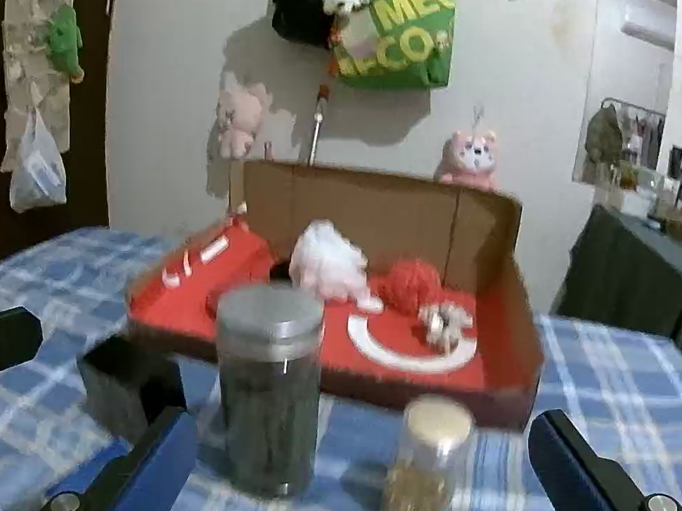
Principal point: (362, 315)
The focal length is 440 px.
Could you estimate the x, y, z coordinates of the tall dark jar relative to the camera? I'd like them in inches, and the axes are x right, y down, z forward.
(-1.8, 2.0, 8.3)
